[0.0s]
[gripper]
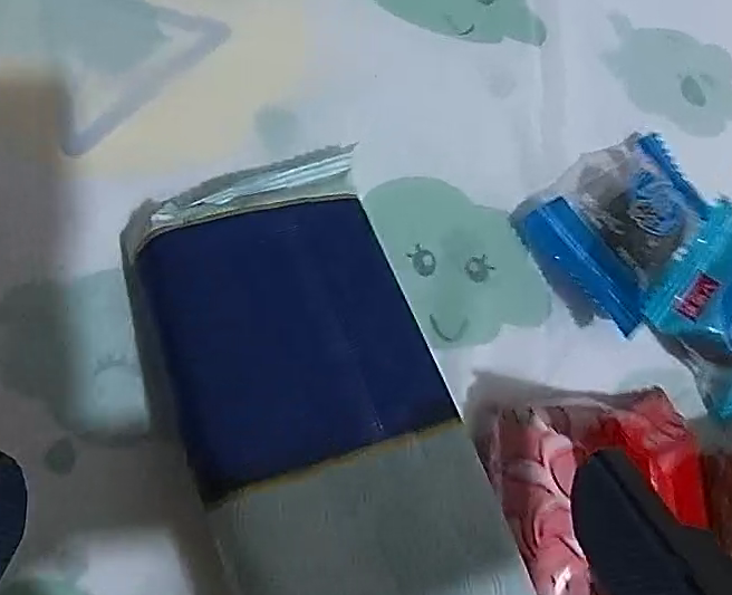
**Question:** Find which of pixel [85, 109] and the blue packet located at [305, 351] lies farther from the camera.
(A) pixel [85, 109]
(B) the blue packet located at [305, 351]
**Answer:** A

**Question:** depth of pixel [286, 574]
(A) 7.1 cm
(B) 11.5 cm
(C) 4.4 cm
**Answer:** B

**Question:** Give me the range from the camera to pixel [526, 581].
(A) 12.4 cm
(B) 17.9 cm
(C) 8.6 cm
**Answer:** A

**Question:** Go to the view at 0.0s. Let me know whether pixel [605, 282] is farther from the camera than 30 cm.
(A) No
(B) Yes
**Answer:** A

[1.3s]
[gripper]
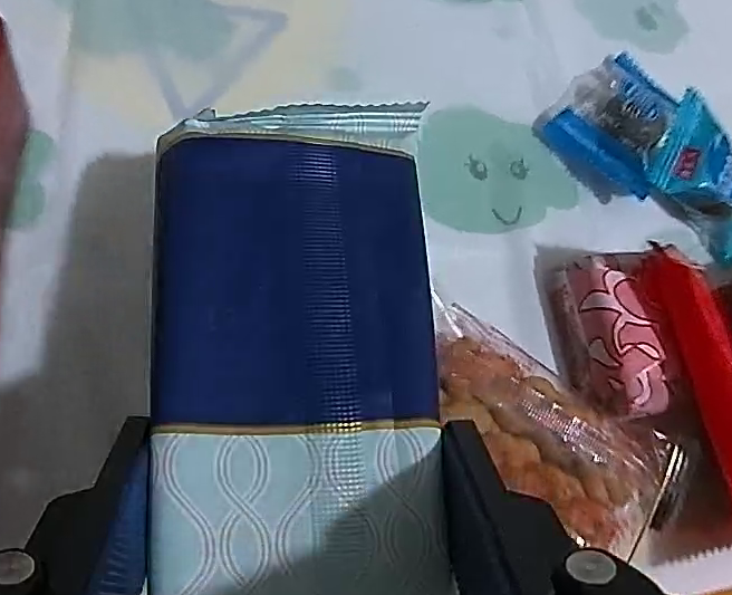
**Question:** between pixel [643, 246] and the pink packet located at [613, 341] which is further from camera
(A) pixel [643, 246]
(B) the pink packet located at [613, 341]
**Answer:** A

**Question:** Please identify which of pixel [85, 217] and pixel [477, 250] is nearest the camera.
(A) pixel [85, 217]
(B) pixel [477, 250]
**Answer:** A

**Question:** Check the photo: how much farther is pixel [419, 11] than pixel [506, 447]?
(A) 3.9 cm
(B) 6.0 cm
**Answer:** B

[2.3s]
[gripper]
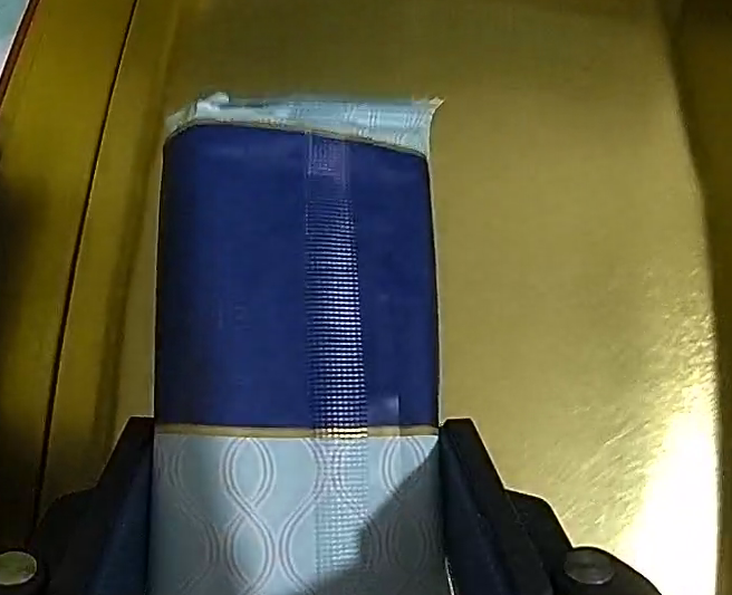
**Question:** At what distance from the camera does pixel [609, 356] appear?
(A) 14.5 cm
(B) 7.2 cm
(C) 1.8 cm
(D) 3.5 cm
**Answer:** A

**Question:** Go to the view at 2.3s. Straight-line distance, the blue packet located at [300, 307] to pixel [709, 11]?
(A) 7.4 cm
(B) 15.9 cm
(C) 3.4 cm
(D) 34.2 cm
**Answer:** B

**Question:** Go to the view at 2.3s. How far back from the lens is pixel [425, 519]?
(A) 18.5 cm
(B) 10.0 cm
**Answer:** B

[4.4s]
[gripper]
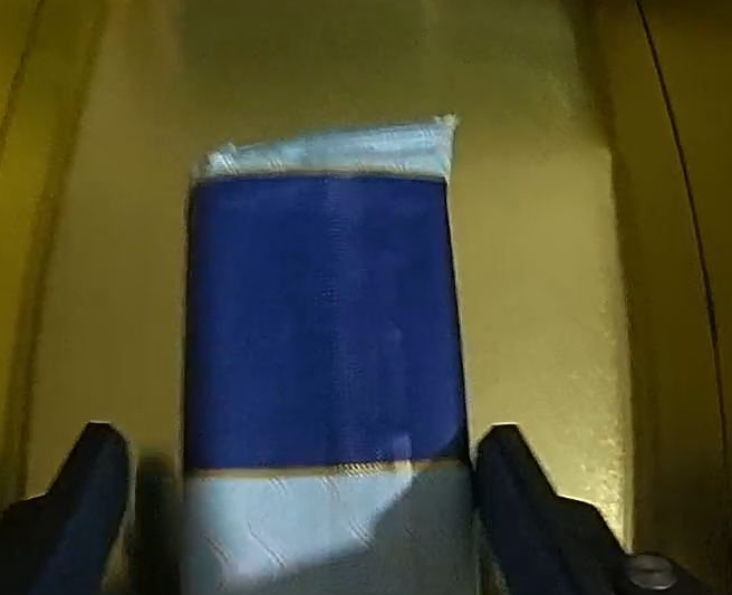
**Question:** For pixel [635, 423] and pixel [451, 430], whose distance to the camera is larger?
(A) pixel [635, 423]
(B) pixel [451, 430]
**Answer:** A

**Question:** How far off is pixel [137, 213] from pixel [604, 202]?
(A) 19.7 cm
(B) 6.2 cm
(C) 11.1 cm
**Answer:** C

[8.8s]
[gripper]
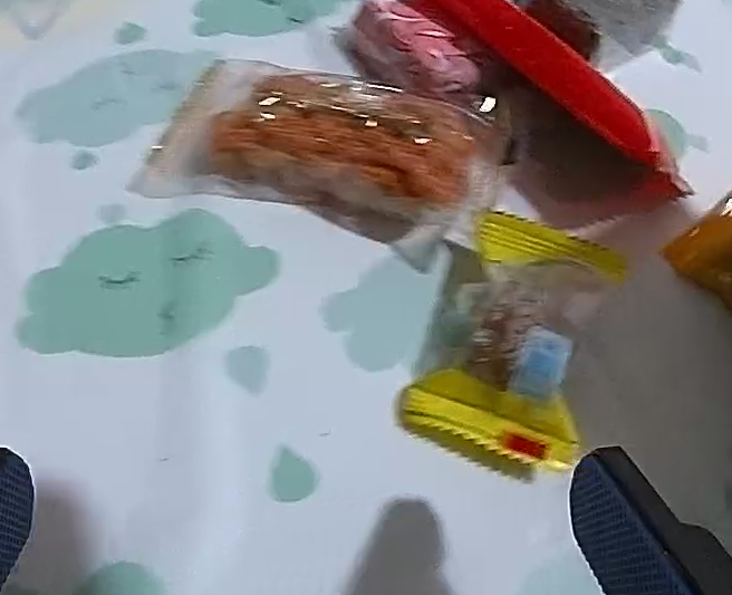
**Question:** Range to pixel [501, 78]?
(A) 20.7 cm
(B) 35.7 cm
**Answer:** A

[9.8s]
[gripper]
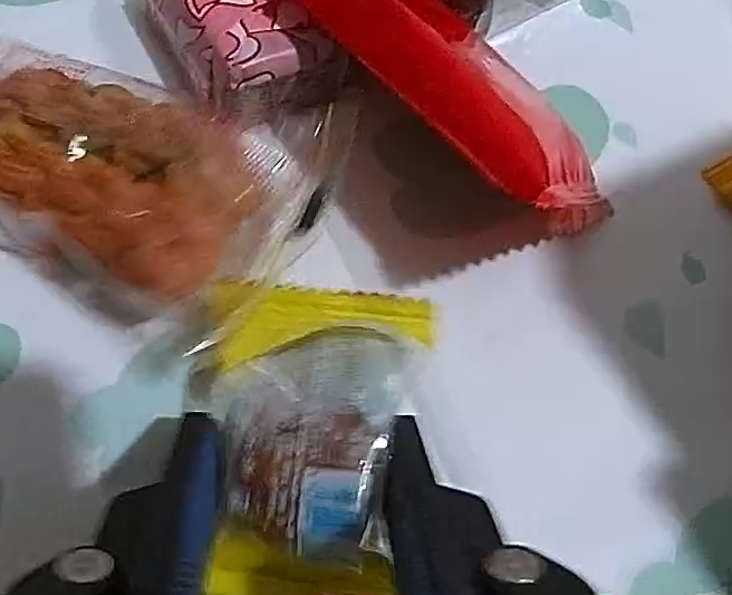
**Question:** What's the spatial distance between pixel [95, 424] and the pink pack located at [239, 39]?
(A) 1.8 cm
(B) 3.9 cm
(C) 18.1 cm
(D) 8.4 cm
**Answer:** D

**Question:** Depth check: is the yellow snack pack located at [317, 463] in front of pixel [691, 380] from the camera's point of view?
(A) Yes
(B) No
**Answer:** A

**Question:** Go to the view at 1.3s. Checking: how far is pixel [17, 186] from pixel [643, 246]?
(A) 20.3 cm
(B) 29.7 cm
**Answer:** A

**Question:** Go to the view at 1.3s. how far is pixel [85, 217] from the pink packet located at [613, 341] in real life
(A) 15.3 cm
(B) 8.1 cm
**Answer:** A

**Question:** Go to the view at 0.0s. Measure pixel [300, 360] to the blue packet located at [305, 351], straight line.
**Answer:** 0.2 cm.

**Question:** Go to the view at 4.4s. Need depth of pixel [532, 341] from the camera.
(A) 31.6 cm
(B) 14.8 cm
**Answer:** B

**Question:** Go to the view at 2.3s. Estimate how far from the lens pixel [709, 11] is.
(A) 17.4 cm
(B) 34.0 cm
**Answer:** A

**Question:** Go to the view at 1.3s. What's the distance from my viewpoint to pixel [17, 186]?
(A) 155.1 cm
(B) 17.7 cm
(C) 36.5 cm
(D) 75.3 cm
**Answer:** B

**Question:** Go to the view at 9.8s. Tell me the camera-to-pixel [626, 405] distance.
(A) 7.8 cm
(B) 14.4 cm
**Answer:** B

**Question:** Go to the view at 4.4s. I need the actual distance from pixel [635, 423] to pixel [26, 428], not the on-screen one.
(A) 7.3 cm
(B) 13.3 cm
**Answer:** B

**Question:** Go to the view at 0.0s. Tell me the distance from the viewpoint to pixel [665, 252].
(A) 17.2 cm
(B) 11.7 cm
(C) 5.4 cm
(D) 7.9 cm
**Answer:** A

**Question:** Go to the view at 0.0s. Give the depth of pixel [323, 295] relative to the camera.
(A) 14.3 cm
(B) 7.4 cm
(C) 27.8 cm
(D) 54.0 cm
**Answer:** A

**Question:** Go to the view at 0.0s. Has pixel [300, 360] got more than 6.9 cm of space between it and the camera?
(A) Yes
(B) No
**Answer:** A

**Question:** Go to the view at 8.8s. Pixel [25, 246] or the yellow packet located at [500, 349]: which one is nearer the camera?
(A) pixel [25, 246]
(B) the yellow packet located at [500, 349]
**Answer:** B

